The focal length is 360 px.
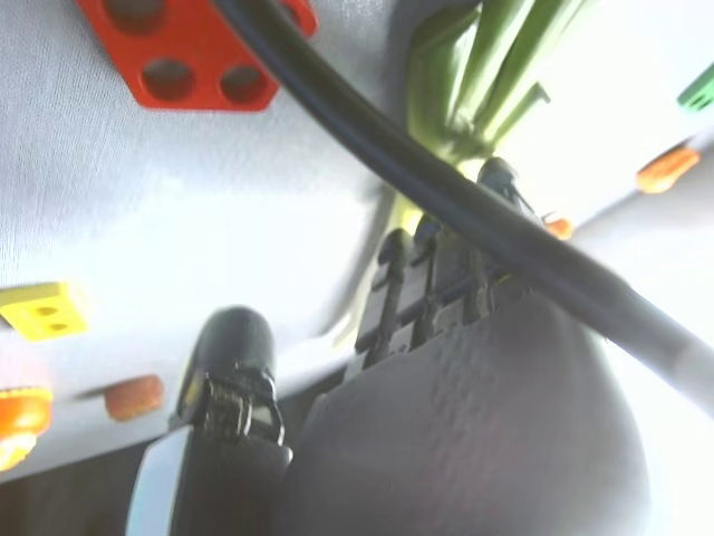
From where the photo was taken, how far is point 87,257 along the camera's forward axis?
0.147m

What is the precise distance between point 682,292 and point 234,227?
50.7 cm

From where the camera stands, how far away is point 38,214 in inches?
4.64

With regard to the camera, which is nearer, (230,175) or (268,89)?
(268,89)

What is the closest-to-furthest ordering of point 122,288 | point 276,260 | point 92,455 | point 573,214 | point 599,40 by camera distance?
point 599,40
point 122,288
point 276,260
point 573,214
point 92,455

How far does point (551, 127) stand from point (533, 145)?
14 millimetres

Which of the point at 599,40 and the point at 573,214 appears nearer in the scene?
the point at 599,40

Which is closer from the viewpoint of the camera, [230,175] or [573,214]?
[230,175]

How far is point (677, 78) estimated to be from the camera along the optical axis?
0.661ft

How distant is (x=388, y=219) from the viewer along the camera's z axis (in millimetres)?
227

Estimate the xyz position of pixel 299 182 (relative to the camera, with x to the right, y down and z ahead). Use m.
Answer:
(-0.034, -0.042, 0.159)

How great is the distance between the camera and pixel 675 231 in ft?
1.365

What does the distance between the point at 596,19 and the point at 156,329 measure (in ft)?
0.938

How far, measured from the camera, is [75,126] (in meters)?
0.097

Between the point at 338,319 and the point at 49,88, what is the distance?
0.337 meters

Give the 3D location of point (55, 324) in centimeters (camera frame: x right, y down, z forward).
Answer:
(-15.1, 2.1, 16.7)

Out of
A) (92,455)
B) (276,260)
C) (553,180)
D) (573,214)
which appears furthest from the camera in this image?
(92,455)

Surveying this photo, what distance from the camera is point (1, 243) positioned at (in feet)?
0.402

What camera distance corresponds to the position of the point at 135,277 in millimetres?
175

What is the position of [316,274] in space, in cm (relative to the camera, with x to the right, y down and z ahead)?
(-4.4, -0.3, 26.0)

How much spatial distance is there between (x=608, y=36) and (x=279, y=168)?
146mm

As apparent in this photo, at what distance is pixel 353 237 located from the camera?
0.758ft

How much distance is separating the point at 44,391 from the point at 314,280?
0.206 m
